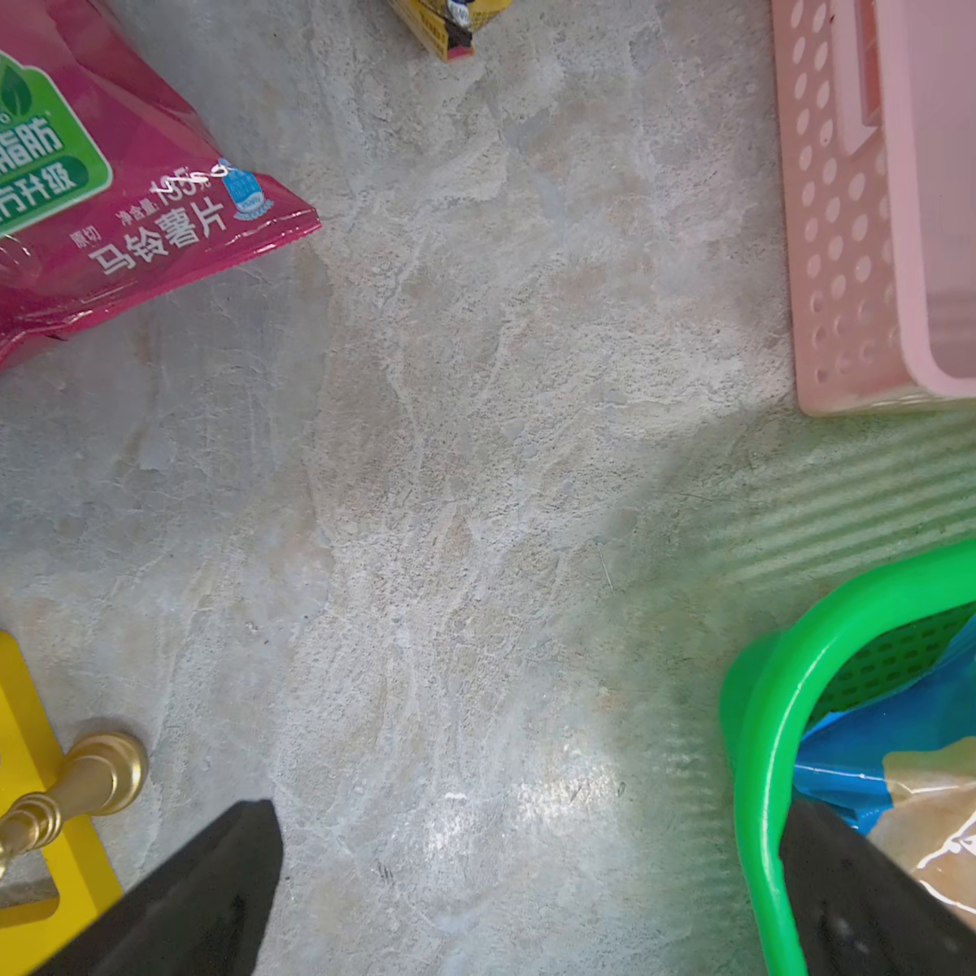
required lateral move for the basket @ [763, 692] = right
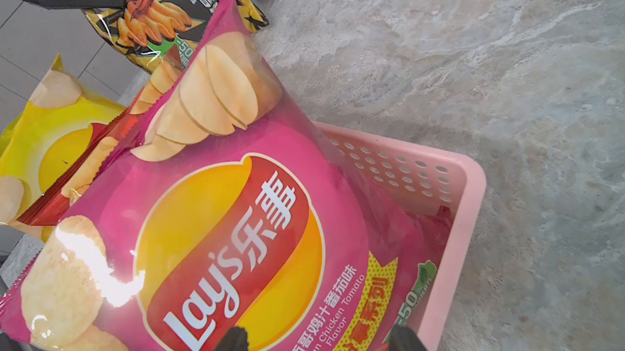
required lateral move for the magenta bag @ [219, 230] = left
